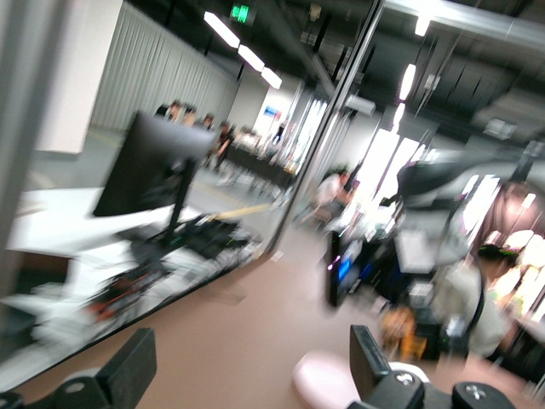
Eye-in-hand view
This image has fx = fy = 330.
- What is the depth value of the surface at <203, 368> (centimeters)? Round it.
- About 67 centimeters.
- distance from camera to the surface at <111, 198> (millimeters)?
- That's 886 millimeters.
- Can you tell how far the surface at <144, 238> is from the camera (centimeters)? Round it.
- Approximately 108 centimeters.
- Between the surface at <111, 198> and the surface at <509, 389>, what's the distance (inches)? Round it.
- Best guess: 57 inches.
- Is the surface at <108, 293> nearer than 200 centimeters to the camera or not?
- Yes.
